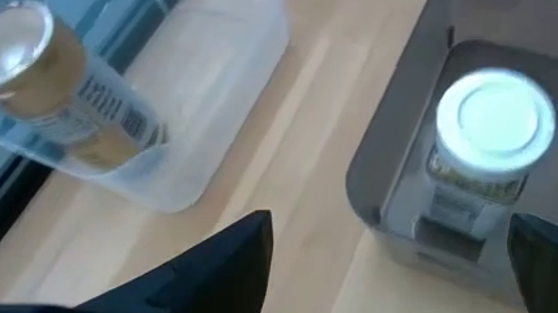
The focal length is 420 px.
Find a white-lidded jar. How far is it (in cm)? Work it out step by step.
Location: (497, 115)
Edge pixels: (436, 130), (529, 168)
Apparent size = √((529 − 436)² + (168 − 130)²) = 100 px
Physical size ≈ 3.8 cm
Depth = focal length × physical size / apparent size = 420 × 3.8 / 100 = 16.0 cm
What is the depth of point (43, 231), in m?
0.297
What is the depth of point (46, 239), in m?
0.294
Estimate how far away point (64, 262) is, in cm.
28.4
